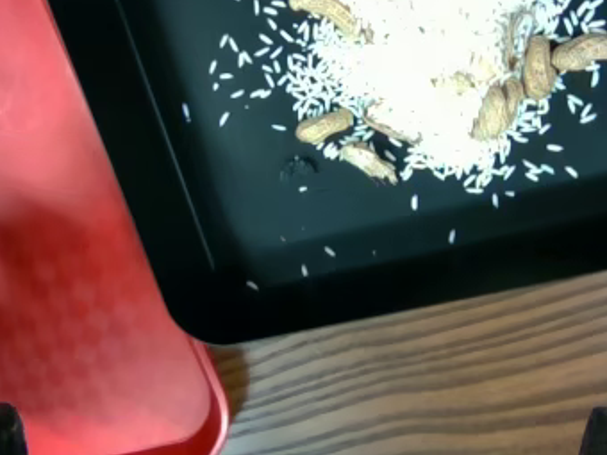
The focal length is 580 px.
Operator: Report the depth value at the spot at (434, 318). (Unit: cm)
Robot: Roughly 27.9 cm from the viewpoint.
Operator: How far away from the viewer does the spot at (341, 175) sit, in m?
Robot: I'd estimate 0.266 m.
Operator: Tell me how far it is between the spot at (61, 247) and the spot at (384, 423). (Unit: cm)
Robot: About 19.4 cm, straight-line.
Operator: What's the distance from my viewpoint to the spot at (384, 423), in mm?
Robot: I'd say 302 mm.
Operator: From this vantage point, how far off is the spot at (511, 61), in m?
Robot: Estimated at 0.235 m.
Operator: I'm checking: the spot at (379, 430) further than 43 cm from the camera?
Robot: No.
